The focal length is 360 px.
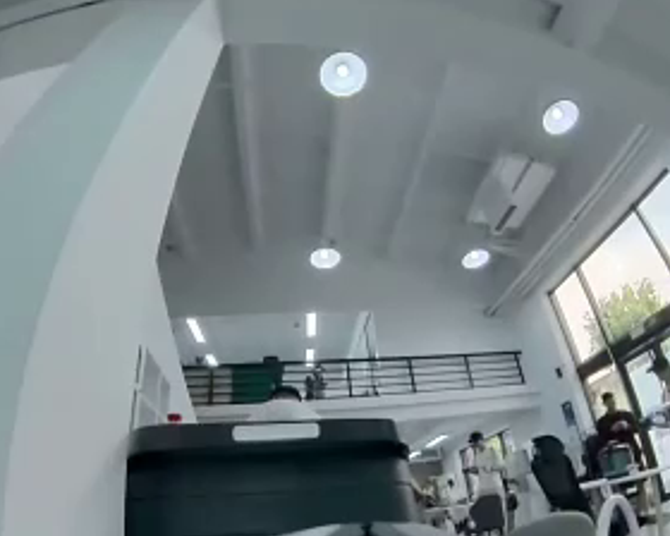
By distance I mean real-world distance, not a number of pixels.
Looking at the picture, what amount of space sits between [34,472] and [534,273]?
22.255 feet

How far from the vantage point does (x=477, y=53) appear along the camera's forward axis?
1293 mm

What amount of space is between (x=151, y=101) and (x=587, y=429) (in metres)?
6.550

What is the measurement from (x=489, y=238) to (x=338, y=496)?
637.2 centimetres

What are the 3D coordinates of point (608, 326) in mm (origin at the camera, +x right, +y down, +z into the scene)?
(4259, 736, 4717)

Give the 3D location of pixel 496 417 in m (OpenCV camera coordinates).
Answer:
(2.907, 2.597, 5.684)

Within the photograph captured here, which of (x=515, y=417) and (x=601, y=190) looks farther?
(x=515, y=417)

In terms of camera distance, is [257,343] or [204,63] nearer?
[204,63]

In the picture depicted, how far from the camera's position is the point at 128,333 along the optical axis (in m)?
0.492

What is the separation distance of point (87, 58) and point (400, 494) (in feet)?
3.350

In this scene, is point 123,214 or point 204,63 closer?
point 123,214

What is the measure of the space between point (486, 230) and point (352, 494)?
6.233 metres

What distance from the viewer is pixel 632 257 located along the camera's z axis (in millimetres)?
4426

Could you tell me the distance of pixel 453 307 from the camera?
6498 millimetres

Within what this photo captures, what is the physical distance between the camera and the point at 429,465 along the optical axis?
5.267m

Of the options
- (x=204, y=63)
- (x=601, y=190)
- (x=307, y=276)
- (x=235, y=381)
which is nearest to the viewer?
(x=204, y=63)

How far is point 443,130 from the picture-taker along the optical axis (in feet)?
15.678

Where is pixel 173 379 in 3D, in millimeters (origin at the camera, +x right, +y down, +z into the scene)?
(-1284, 831, 2630)

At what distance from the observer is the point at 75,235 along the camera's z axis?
36.4cm

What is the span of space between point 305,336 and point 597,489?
4.998 m

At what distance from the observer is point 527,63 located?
1.309m

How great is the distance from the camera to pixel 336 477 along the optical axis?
508 millimetres

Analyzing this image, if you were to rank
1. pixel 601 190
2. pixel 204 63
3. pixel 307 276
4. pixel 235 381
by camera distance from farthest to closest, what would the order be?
pixel 307 276
pixel 235 381
pixel 601 190
pixel 204 63
